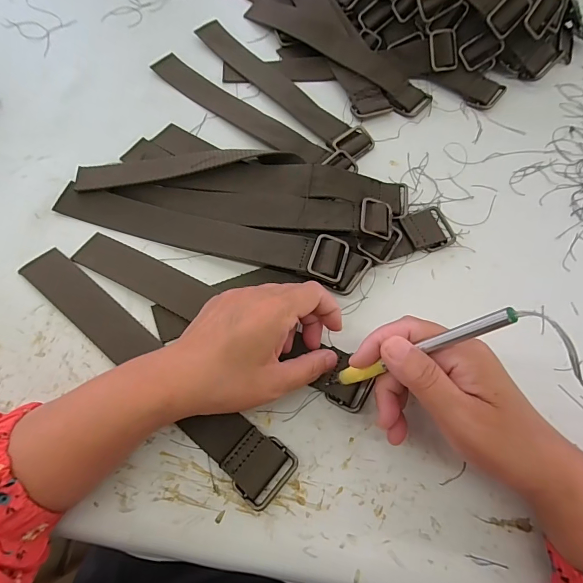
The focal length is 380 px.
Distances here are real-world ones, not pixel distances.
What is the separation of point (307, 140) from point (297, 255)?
0.146 meters

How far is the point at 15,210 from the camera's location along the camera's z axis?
349 mm

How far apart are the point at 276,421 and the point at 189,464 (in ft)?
0.222

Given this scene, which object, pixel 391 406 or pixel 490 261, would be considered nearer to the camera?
pixel 391 406

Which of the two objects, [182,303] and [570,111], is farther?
[570,111]

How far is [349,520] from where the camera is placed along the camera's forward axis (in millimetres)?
254

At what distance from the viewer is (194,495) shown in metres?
0.258

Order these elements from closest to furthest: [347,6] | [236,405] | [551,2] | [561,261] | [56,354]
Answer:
[236,405] → [56,354] → [561,261] → [551,2] → [347,6]

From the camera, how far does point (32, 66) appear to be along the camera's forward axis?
441mm

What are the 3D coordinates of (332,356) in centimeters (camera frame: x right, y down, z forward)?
(3.1, 4.9, 28.3)

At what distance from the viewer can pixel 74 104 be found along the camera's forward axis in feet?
1.366

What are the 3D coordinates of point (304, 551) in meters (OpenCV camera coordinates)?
(0.008, 0.169, 0.244)

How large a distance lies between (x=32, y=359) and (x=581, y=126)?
1.875 feet

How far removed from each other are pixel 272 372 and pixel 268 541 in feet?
0.360

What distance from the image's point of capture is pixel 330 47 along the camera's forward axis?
17.36 inches

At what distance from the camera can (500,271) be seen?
33.6 centimetres

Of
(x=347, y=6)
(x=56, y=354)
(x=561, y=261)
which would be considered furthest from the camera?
(x=347, y=6)

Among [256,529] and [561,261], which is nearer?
[256,529]

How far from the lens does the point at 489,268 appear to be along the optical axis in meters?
0.338

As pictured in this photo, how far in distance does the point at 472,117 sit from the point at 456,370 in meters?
0.325

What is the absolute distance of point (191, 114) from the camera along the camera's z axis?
1.355 feet

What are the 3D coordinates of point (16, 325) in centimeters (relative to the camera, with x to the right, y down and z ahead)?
(-21.6, 2.7, 29.6)

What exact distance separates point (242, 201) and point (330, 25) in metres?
0.265
